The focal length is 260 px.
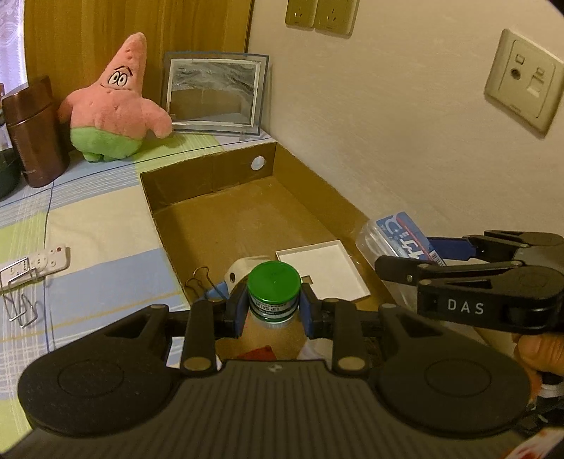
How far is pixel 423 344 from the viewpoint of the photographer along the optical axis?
62 mm

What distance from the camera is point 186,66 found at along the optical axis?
1.456 ft

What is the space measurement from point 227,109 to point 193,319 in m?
0.494

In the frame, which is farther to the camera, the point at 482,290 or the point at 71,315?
the point at 71,315

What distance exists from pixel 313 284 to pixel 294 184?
0.535 ft

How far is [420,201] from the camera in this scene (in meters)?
0.308

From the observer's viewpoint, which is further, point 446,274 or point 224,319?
point 446,274

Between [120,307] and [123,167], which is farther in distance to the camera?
[123,167]

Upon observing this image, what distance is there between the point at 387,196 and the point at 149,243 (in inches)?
12.93

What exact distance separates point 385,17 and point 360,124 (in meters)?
0.169

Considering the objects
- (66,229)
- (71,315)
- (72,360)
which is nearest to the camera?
(72,360)

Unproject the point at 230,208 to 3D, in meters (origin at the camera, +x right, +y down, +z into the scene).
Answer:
(-0.063, -0.022, 0.363)

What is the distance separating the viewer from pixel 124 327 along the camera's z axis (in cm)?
7.4

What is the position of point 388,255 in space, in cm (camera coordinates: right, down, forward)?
(8.6, 2.3, 18.4)

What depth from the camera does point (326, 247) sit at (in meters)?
0.328

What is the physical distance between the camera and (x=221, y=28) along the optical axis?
45.1 centimetres

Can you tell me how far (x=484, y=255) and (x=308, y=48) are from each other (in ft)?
1.345

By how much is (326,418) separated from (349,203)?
0.929ft

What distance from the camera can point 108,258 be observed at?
275 millimetres

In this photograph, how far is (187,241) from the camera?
1.017 ft

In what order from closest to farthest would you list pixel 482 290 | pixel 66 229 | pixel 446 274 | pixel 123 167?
1. pixel 482 290
2. pixel 446 274
3. pixel 66 229
4. pixel 123 167

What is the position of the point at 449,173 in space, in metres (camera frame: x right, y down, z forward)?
(0.209, -0.061, 0.259)

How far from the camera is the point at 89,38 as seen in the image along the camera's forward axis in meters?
0.307
